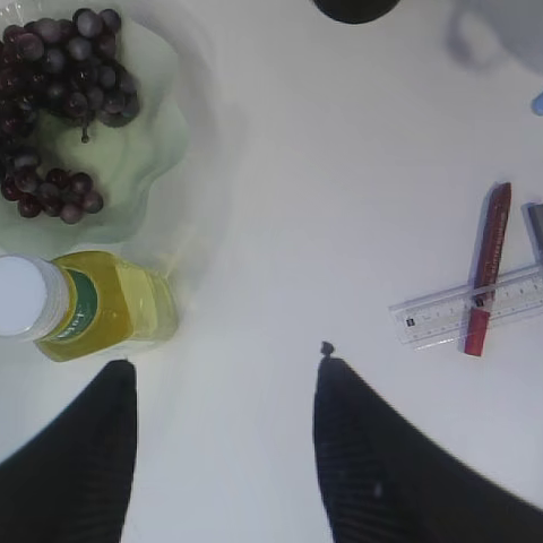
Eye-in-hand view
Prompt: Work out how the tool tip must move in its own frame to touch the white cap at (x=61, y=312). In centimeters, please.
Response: left 7.8 centimeters, then down 5.1 centimeters, then forward 14.0 centimeters

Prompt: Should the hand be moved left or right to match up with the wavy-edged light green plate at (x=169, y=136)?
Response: left

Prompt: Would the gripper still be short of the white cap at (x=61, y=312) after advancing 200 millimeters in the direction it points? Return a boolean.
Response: false

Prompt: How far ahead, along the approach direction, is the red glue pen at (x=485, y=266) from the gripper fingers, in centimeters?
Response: roughly 28.2 centimeters

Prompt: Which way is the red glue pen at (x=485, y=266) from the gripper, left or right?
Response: right

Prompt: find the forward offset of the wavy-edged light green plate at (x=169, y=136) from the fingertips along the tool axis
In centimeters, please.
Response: roughly 33.9 centimeters

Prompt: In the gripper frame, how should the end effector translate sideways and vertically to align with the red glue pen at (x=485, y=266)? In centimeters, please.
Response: right 19.5 centimeters, then down 8.4 centimeters

